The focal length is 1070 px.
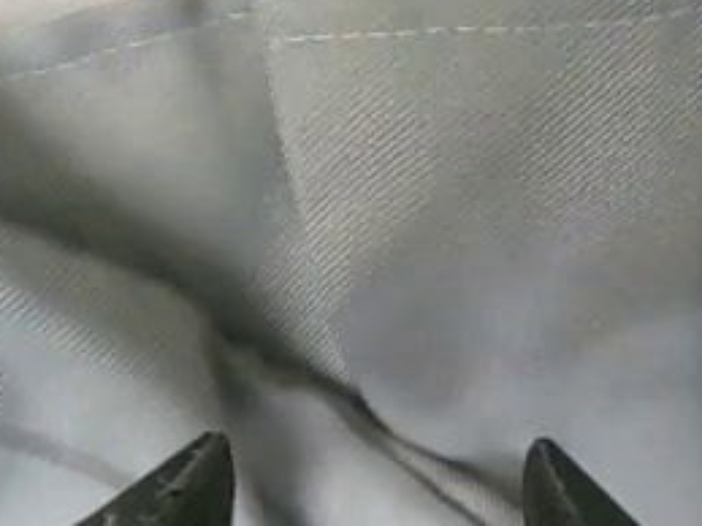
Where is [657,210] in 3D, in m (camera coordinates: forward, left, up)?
(0.149, -0.043, 0.007)

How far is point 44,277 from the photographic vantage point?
0.528ft

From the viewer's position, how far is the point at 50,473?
17.0 centimetres

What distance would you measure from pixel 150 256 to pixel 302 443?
4.0 cm

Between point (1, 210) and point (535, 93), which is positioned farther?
point (1, 210)

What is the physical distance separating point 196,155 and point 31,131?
27 millimetres

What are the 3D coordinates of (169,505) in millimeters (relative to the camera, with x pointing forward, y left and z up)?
(115, 20, -26)

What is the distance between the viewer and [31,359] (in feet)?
0.530

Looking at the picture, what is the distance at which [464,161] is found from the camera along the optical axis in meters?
0.150

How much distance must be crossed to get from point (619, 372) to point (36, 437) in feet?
0.299

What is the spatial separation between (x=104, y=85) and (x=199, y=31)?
1.8 centimetres

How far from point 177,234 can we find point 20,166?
0.027m

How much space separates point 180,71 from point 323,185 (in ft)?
0.093

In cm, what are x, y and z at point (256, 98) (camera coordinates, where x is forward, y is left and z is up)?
(16.1, 1.4, 2.4)

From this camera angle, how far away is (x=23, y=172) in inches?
6.79

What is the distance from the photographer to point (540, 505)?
0.416 ft

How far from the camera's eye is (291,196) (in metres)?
0.164

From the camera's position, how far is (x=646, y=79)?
140mm

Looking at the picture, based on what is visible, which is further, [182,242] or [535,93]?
[182,242]

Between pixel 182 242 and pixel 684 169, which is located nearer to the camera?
pixel 684 169

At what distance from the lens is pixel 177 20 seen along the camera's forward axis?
0.521 feet
